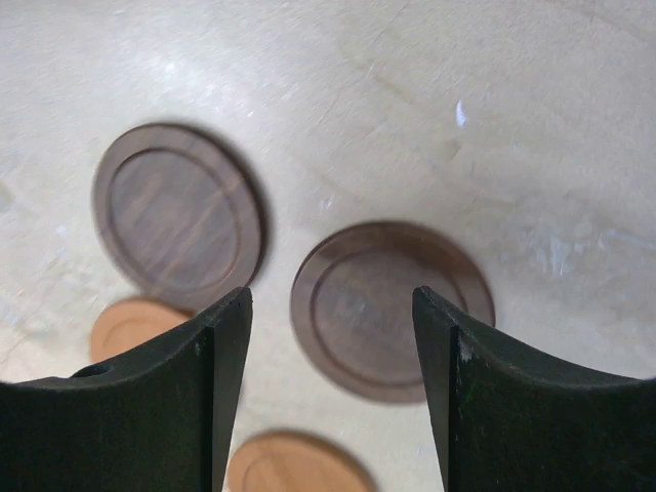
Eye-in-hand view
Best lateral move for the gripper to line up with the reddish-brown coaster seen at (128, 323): left.
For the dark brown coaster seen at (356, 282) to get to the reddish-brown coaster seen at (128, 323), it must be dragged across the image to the left.
